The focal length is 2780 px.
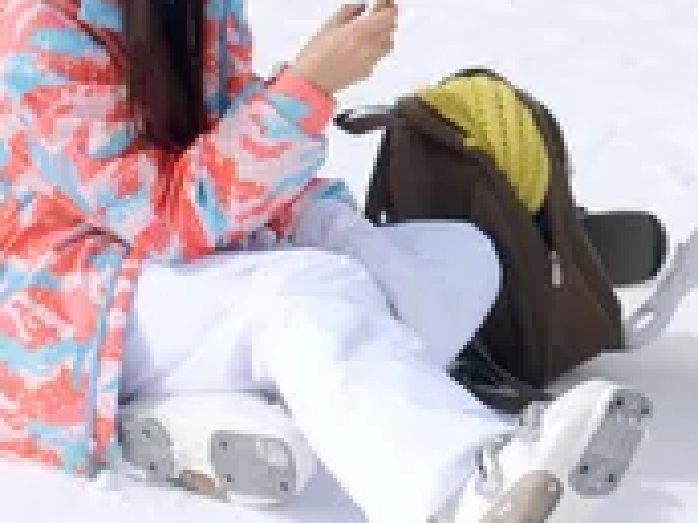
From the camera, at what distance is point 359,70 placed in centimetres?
329

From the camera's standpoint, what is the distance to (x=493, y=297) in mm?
3566

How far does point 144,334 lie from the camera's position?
340cm

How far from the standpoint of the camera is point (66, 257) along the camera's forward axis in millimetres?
3430

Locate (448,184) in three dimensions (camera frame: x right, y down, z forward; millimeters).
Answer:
(131, -102, 3708)

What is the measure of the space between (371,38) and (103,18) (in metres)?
0.32

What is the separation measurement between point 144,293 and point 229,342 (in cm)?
12

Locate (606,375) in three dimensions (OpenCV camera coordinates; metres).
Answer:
(0.36, 0.16, 3.87)

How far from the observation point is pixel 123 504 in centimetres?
340

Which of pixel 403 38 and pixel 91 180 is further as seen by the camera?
pixel 403 38

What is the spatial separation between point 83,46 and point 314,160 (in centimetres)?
30

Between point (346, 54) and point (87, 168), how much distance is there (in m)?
0.34

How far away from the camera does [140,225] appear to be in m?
3.35

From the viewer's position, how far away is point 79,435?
3.45 metres

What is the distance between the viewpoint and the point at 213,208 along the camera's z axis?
3328 millimetres

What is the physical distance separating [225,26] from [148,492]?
0.59 meters

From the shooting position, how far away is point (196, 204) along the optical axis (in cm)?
333

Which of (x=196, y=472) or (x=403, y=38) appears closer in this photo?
(x=196, y=472)

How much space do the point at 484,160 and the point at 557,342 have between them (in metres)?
0.26

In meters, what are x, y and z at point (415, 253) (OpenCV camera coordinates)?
(0.08, -0.01, 3.55)
